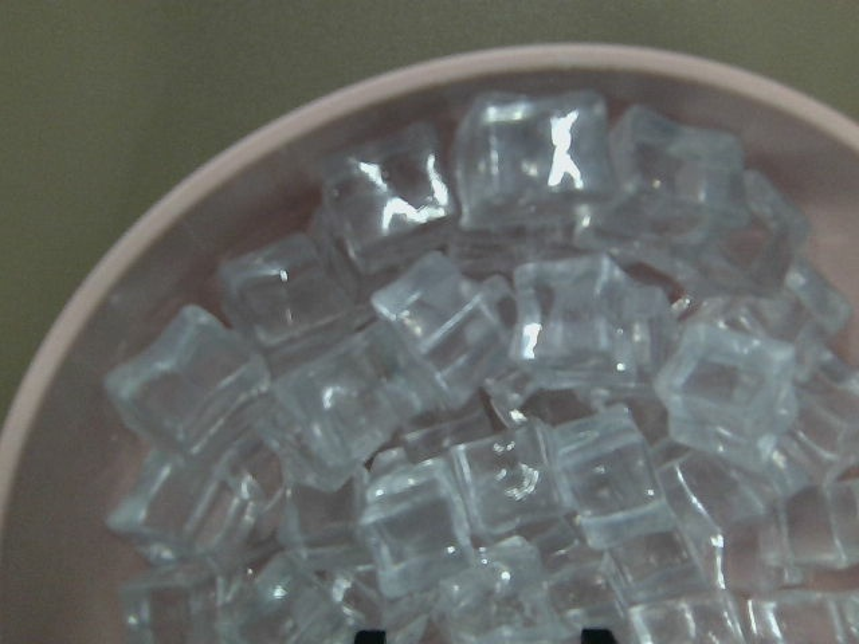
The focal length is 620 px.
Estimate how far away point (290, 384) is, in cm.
13.3
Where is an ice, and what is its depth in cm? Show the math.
Position in the image: (175, 395)
Endpoints: (141, 434), (238, 336)
Size in the image = √((238 - 141)² + (434 - 336)²) = 138 px
Physical size ≈ 2.7 cm
Depth = focal length × physical size / size in the image = 620 × 2.7 / 138 = 12.1 cm
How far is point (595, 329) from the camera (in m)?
0.136
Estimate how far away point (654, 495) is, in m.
0.149
